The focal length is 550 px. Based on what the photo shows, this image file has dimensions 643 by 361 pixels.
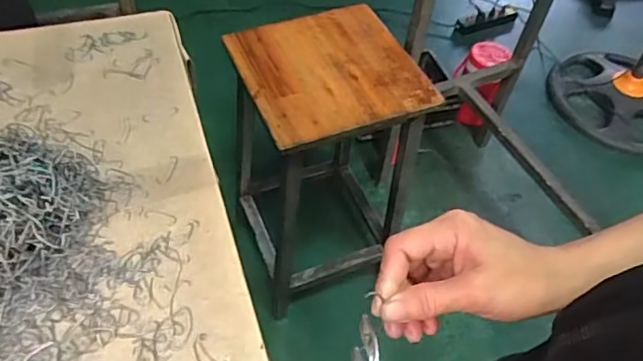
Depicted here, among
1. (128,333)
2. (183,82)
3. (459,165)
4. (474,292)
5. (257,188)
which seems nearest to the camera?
(474,292)

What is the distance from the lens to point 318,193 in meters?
1.522

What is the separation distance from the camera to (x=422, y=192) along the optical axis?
1721 mm

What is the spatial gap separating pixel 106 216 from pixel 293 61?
524mm

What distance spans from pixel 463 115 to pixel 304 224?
70.2cm

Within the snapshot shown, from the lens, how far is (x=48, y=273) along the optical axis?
0.507 m

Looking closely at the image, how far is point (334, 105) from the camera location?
92.1 centimetres

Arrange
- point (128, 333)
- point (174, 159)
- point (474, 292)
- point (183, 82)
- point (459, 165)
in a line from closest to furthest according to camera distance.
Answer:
1. point (474, 292)
2. point (128, 333)
3. point (174, 159)
4. point (183, 82)
5. point (459, 165)

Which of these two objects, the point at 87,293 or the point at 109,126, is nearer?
the point at 87,293

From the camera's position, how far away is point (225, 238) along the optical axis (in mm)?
548

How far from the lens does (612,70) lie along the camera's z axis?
221.4 centimetres

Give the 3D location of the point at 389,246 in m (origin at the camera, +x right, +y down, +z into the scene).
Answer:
(0.042, 0.039, 0.335)

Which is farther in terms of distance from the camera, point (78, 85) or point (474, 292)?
point (78, 85)

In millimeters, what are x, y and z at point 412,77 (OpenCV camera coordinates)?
(170, -193, 1005)

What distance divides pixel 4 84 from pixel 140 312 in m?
0.354

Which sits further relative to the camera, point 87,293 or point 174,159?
point 174,159

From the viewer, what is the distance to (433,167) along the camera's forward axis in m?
1.747

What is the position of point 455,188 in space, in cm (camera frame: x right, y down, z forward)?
(42.9, 2.1, 174.9)

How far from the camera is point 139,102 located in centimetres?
65.2

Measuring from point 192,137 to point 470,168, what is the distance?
1.316m

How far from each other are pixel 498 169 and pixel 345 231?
0.552 metres

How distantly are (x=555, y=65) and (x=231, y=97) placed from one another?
4.427ft

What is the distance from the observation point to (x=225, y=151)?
1674 millimetres
